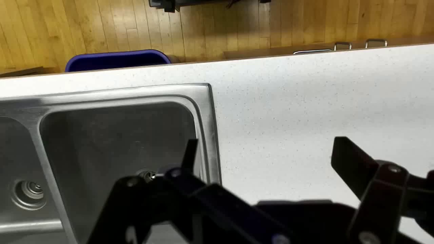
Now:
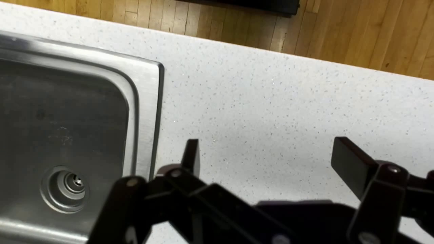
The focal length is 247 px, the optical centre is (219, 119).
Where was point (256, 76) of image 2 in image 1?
[271, 75]
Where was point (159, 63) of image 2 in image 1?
[207, 83]
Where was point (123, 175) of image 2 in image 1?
[199, 160]
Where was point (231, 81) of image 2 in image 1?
[256, 82]
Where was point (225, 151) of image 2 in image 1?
[262, 127]
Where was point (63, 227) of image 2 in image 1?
hidden
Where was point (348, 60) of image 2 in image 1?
[328, 20]
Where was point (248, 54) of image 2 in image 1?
[263, 62]
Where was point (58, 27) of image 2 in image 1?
[136, 78]
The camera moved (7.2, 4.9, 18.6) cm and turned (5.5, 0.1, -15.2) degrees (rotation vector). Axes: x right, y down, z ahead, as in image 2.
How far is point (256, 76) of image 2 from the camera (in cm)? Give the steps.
Match in image 1: (271, 75)
Lens distortion: small
Without the rotation = (271, 75) rotated by (-5.5, -0.1, 15.2) degrees = (277, 114)
Parallax in y = 114 - 76 = 38 px
Pixels from centre = 114 - 119 = -5 px
Depth = (focal length * move down - pixels from centre * move ahead) / parallax = (247 * 4.9 - (-5) * 18.6) / 38 = (1210.3 - (-93)) / 38 = 1303.3 / 38 = 34.3 cm
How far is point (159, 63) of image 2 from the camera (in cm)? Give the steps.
Match in image 1: (207, 83)
Lens distortion: small
Without the rotation = (207, 83) rotated by (-5.5, -0.1, 15.2) degrees = (213, 105)
Parallax in x = 213 - 159 = 54 px
Pixels from centre = 213 - 219 = -6 px
Depth = (focal length * move right - pixels from centre * move ahead) / parallax = (247 * 7.2 - (-6) * 18.6) / 54 = (1778.4 - (-111.6)) / 54 = 1890 / 54 = 35.0 cm
